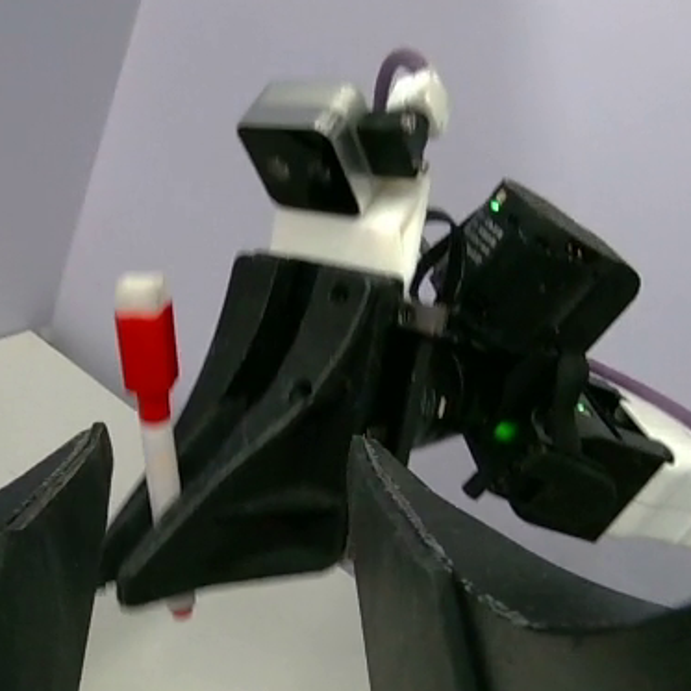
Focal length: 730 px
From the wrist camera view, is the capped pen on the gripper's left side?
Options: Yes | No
Yes
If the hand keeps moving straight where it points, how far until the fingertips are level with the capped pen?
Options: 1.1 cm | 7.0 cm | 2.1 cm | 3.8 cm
3.8 cm
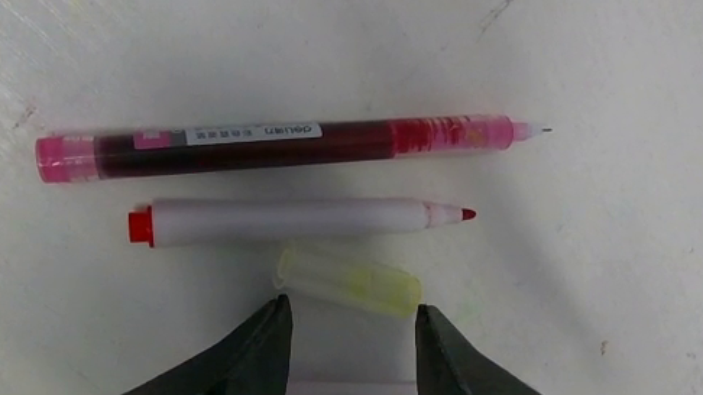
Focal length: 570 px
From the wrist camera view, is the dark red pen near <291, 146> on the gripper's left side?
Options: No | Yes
Yes
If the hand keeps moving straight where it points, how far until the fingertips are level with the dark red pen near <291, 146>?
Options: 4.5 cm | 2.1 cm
2.1 cm
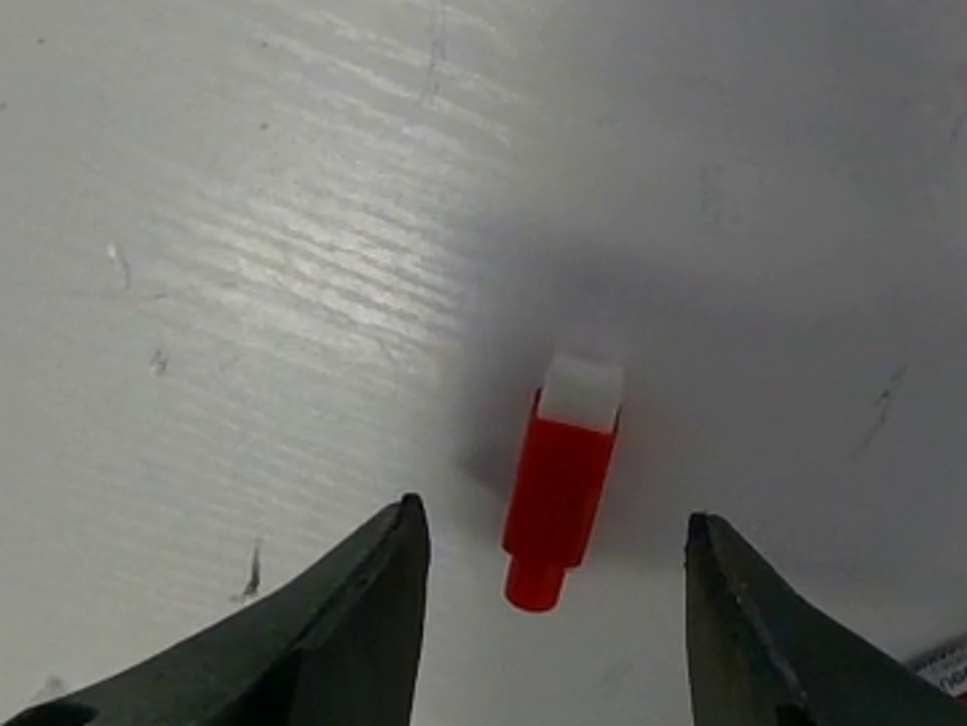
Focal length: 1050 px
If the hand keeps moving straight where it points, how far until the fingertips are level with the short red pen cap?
0.9 cm
